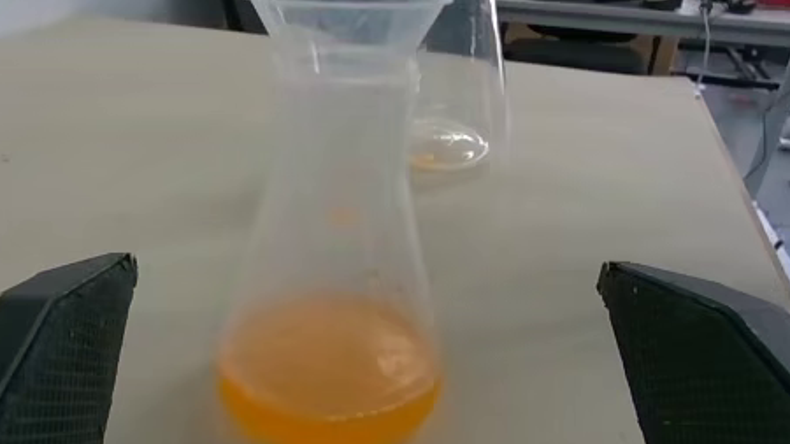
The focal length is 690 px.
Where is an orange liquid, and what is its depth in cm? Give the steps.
Position in the image: (334, 402)
Opposite edges: (220, 377), (439, 377)
Size in pixels = 439 − 220 = 219 px
Actual size ≈ 8.2 cm
Distance from the camera = focal length × actual size ÷ size in pixels = 690 × 8.2 ÷ 219 = 25.8 cm
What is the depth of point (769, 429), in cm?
6.5
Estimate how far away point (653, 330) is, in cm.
8.6
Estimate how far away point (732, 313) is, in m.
0.074
